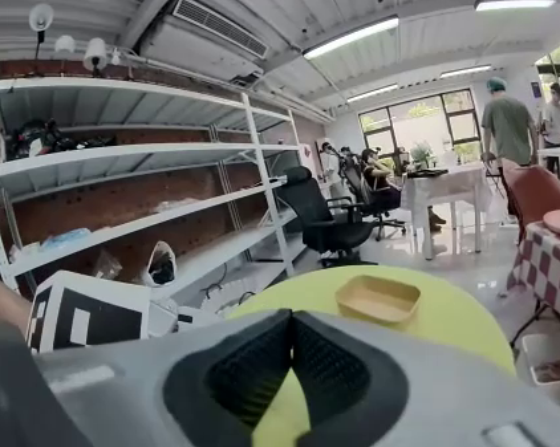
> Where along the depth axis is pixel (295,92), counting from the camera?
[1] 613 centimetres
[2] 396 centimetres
[2] 396 centimetres
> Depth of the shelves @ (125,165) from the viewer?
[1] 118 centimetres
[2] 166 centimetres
[1] 118 centimetres
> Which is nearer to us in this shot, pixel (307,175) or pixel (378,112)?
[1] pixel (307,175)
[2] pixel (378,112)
[1] pixel (307,175)
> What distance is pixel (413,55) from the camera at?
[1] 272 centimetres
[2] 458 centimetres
[1] 272 centimetres
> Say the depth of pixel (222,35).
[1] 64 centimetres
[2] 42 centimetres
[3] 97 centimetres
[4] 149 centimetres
[4] 149 centimetres
